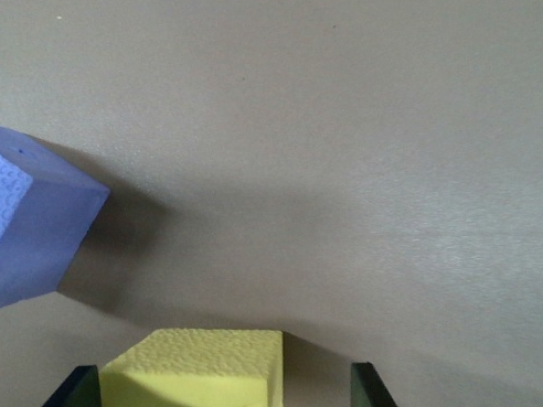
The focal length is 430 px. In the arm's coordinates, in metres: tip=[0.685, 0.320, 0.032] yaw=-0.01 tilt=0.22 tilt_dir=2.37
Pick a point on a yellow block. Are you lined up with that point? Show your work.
Yellow block: pixel (193, 396)
Where the gripper would land: (226, 371)
Error right in the image ≈ -0.005 m
Error up in the image ≈ 0.000 m
Image right, in the arm's axes = (cos(yaw), sin(yaw)) = (cos(-0.01), sin(-0.01)) = (1.000, -0.010)
Image up, in the arm's axes = (-sin(yaw), cos(yaw)) = (0.010, 1.000)
Move = error right * image right + error up * image up = -0.005 * (1.000, -0.010) + 0.000 * (0.010, 1.000) = (-0.005, 0.000) m
New position = tip + move = (0.685, 0.320) + (-0.005, 0.000) = (0.680, 0.320) m
Length of the move = sqrt((-0.005)^2 + 0.000^2) = 0.005 m
Lined up (within 0.02 m)? 0.005 < 0.02, so yes
